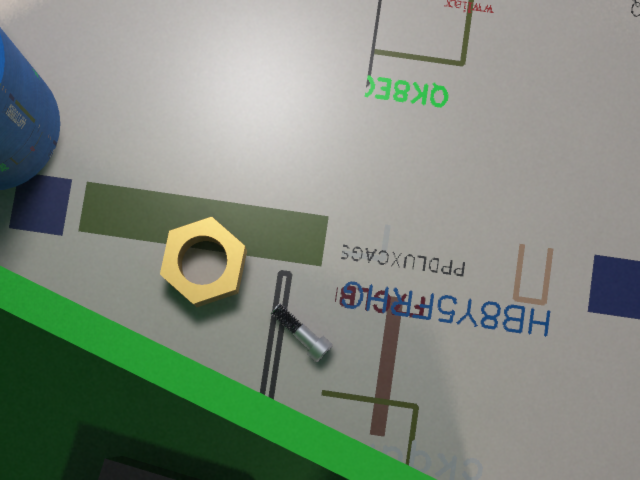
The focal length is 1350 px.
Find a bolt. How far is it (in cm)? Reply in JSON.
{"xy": [303, 333], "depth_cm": 67.3}
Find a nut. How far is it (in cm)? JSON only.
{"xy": [192, 237], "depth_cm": 66.9}
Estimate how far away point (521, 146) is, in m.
0.696
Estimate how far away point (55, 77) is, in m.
0.701
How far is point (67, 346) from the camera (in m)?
0.679
